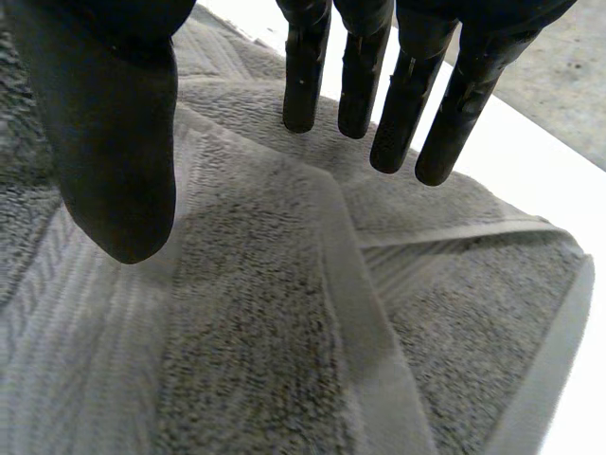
> Please report the distance between the lens and pixel 577,155.
A: 45.7cm B: 28.9cm
A
> Would you say pixel 583,28 lies more than 22cm from where the camera is?
A: No B: Yes
B
> the camera and pixel 593,147 less than 100cm apart?
A: Yes B: No
A
> Give an estimate of the distance between pixel 583,28 and pixel 561,53.
A: 3.0cm B: 10.0cm C: 5.5cm
A
> Say the depth of pixel 586,106.
A: 45.8cm B: 10.5cm C: 95.5cm D: 21.9cm
A
> What's the camera's distance to pixel 518,90?
A: 168.5cm B: 112.6cm C: 75.2cm D: 50.3cm
D
> Not the pixel distance, the real one: how far is pixel 577,155 from pixel 593,147?
A: 2.8cm B: 5.8cm
A
> What distance separates pixel 561,53 from the camera?
A: 46.0cm B: 24.4cm C: 13.0cm
A
